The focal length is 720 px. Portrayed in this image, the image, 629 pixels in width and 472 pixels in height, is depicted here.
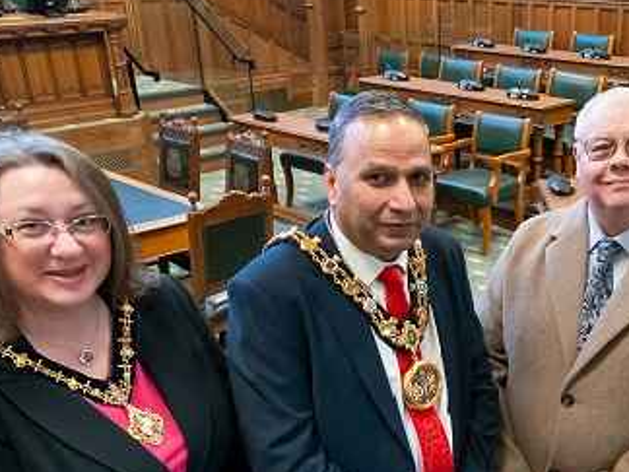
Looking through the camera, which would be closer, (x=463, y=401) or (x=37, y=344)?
(x=37, y=344)

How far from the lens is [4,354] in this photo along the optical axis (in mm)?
1196

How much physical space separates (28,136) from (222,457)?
26.3 inches

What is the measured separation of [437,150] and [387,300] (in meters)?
4.68

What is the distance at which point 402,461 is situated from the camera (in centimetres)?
138

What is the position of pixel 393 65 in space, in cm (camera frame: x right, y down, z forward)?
(100, -204, 871)

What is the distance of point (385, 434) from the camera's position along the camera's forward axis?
4.45 ft

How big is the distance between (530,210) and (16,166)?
5.49 m

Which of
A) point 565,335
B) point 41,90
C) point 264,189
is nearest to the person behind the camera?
point 565,335

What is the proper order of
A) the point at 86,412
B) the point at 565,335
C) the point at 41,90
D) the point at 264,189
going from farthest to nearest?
1. the point at 41,90
2. the point at 264,189
3. the point at 565,335
4. the point at 86,412

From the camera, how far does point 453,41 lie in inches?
423

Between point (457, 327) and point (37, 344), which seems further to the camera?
point (457, 327)

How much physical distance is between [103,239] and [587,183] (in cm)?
94

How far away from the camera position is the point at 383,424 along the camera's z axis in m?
1.35

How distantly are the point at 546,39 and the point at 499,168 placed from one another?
14.6 ft

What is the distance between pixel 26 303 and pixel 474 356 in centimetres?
88

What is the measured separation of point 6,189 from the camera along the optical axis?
1186 millimetres

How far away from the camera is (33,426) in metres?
1.19

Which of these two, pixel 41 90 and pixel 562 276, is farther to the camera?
pixel 41 90

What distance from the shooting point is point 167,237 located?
4.20 metres

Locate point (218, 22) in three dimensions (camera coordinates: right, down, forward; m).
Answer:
(-1.28, -2.98, 10.52)

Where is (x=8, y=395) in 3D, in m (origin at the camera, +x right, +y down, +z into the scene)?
(-0.48, 0.26, 1.18)

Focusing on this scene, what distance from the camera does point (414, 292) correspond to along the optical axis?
4.63 ft
